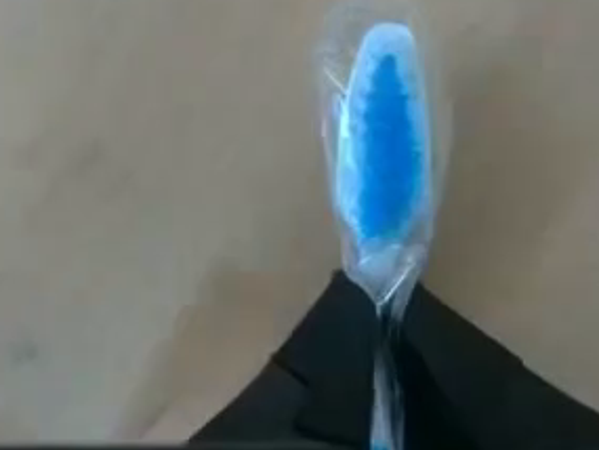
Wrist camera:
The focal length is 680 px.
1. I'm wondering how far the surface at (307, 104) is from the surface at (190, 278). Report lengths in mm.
36
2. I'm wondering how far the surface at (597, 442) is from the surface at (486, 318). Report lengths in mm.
58
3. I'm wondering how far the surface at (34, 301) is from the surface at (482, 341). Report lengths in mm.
78
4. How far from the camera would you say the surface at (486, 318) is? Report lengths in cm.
11.6
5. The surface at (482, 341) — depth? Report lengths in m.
0.081
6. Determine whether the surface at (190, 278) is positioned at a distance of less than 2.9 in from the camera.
No.
